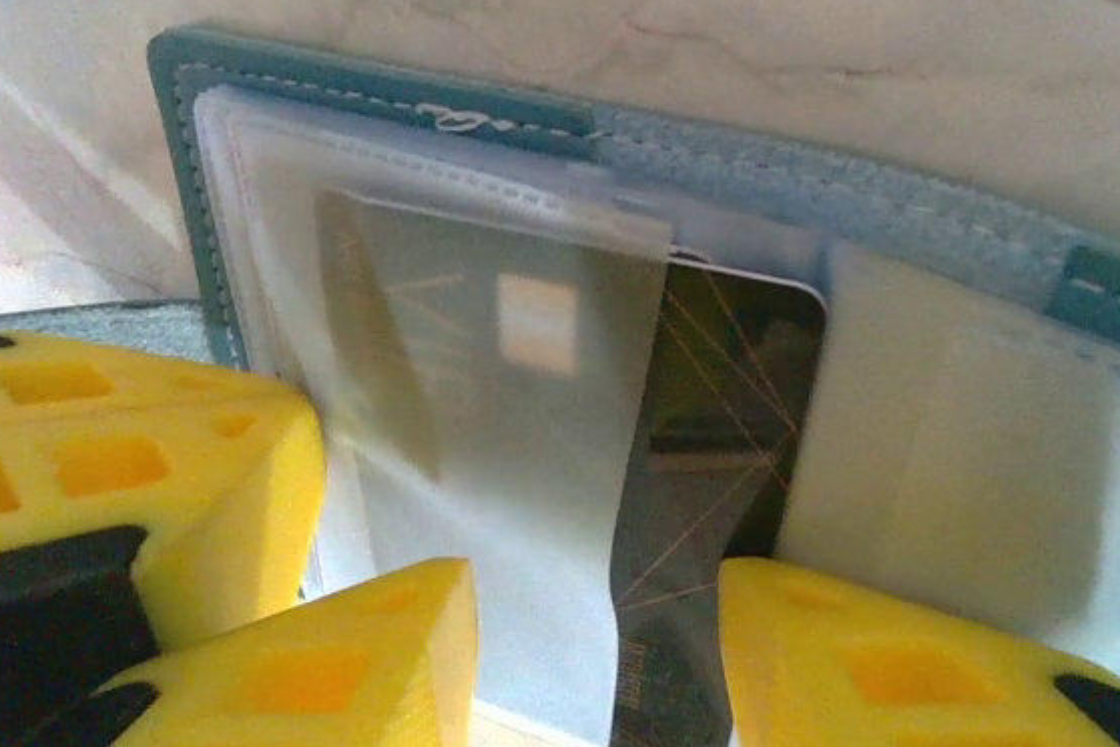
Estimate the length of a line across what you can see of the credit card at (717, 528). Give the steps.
Actual size ≈ 1.8 cm
Endpoints: (618, 508), (773, 540)
Apparent size = sqrt((773 - 618)^2 + (540 - 508)^2) = 158 px
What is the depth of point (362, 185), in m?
0.085
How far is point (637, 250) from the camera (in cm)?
7.5
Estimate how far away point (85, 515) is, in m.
0.070
